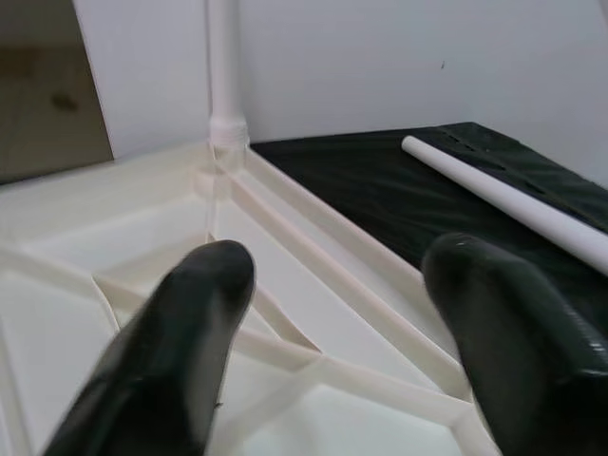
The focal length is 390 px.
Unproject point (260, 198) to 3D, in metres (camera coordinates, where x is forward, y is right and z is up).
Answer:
(0.399, -0.048, 0.030)

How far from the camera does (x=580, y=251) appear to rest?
0.372 meters

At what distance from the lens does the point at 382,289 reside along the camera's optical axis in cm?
31.3

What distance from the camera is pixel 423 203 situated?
0.457 meters

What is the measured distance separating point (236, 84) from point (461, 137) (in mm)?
397

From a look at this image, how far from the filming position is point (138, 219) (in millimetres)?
364

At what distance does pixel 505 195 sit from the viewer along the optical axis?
16.26 inches

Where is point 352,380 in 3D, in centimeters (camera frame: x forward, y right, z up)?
(25.9, 3.0, -10.3)

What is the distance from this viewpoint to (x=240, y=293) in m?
0.089

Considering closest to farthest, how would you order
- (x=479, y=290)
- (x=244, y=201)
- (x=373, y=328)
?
1. (x=479, y=290)
2. (x=373, y=328)
3. (x=244, y=201)

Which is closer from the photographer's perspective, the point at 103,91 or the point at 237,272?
the point at 237,272

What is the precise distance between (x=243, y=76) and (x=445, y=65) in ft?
1.019

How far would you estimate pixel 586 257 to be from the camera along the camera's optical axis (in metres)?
0.370

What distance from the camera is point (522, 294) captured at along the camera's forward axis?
0.218 ft

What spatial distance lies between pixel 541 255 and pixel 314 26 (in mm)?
344

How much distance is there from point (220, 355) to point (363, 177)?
1.417 ft

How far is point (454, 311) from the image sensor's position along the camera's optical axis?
0.284ft

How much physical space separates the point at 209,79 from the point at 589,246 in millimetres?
410

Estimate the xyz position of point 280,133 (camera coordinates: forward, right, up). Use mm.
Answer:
(483, -34, 117)

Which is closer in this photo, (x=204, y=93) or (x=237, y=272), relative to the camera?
(x=237, y=272)

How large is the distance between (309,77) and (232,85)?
10.1 centimetres

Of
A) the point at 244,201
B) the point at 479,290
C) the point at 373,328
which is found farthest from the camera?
the point at 244,201

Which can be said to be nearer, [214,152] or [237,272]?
[237,272]
